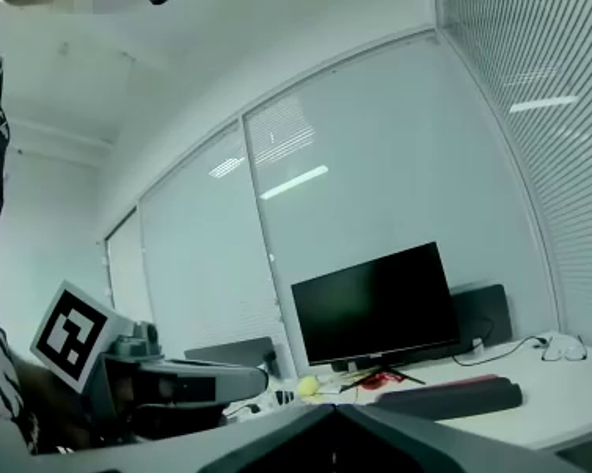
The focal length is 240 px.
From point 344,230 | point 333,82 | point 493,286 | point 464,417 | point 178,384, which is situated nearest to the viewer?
point 178,384

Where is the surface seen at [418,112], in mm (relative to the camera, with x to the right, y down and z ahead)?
(554, -616, 1017)

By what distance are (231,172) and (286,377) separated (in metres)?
1.29

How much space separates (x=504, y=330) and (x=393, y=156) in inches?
35.21

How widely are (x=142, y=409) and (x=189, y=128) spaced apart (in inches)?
84.86

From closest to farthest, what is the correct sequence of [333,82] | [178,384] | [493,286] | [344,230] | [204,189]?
1. [178,384]
2. [493,286]
3. [344,230]
4. [333,82]
5. [204,189]

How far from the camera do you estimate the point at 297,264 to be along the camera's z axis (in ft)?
3.97

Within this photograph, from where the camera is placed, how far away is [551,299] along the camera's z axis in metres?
0.60

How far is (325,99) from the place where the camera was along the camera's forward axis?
1280 millimetres

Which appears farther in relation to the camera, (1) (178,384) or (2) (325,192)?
(2) (325,192)

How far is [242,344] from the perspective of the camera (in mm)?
1261

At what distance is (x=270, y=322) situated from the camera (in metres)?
1.23

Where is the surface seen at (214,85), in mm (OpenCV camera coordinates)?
(-666, -1222, 1817)

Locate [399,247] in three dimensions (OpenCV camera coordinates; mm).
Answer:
(448, 36, 972)

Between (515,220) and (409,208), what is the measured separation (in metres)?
0.46

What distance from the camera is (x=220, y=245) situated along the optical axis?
1502mm

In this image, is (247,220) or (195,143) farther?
(195,143)

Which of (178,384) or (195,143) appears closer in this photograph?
(178,384)

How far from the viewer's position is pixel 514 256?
0.72 m

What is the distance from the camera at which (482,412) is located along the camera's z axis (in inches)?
13.59

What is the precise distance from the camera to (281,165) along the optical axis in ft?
4.43

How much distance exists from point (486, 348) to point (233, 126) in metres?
1.90

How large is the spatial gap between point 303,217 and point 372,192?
36.6 cm
